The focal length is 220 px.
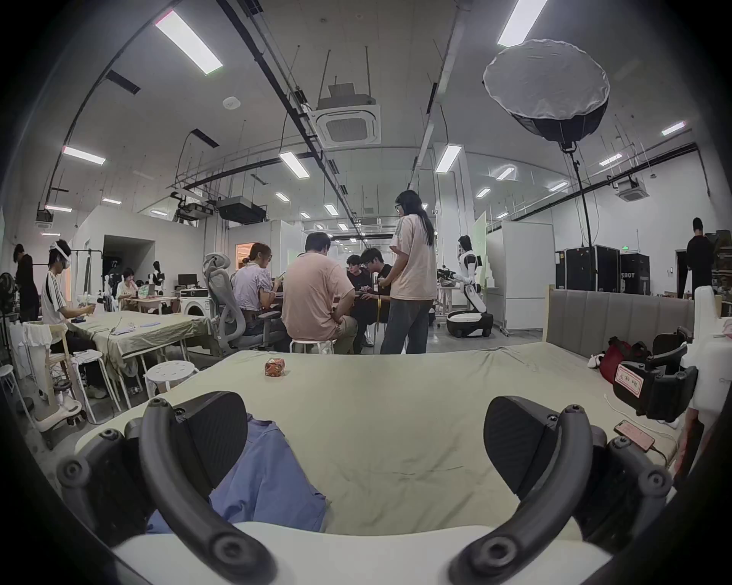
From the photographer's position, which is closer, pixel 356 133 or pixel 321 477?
pixel 321 477

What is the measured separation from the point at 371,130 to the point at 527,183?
6.58m

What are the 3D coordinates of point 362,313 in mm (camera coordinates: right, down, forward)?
(-38, 211, 2262)

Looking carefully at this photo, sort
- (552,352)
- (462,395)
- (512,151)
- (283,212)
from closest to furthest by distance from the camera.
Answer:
1. (462,395)
2. (552,352)
3. (512,151)
4. (283,212)

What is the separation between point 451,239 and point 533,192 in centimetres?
448.3

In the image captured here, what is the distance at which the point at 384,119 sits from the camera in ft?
13.23

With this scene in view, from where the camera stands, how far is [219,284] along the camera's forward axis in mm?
1419

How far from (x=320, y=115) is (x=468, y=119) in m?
3.90

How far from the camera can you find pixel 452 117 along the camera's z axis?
3782 millimetres

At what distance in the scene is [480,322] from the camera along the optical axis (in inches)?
112.57

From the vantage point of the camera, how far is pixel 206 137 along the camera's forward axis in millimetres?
3558

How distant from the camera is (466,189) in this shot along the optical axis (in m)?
5.47

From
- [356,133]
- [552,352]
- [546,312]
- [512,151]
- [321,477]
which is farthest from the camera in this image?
[512,151]

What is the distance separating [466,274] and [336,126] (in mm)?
2861

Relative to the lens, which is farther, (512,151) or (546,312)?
(512,151)

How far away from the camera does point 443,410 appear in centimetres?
60.9

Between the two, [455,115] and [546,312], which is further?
[455,115]

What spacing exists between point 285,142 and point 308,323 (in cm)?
526.9

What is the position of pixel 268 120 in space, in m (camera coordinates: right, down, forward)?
(-2.238, -3.973, 3.616)

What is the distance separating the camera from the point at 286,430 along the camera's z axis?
51.5 centimetres

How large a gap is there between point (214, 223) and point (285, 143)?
348.5cm

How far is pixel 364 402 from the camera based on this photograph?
0.69 m

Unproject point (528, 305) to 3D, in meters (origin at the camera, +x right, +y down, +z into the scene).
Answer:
(2.568, 0.187, 2.810)
